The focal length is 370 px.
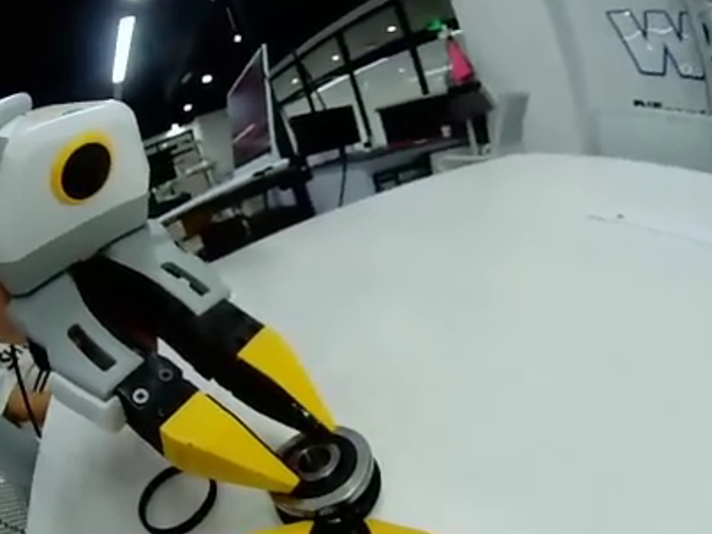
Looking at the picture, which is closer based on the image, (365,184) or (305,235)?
(305,235)

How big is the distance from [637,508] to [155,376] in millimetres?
177

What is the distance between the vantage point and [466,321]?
22.6 centimetres

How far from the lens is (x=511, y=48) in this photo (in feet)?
5.545

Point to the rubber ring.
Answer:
(365, 487)

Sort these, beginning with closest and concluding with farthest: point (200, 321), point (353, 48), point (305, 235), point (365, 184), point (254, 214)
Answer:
point (200, 321), point (305, 235), point (365, 184), point (254, 214), point (353, 48)

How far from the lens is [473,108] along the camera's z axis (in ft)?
6.424

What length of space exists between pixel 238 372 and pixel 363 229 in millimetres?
381

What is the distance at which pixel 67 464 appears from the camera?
168mm

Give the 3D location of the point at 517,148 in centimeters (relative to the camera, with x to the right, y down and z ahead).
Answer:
(85.7, -66.5, 181.7)

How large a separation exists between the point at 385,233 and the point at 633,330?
0.321m

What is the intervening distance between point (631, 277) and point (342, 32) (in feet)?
12.593

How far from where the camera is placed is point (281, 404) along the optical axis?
131 millimetres

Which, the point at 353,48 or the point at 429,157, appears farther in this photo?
the point at 353,48

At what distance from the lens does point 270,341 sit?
5.51 inches

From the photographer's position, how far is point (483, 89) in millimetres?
1901

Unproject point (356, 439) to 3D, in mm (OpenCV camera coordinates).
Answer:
(1, 64, 128)

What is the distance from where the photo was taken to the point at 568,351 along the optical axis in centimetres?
17.3
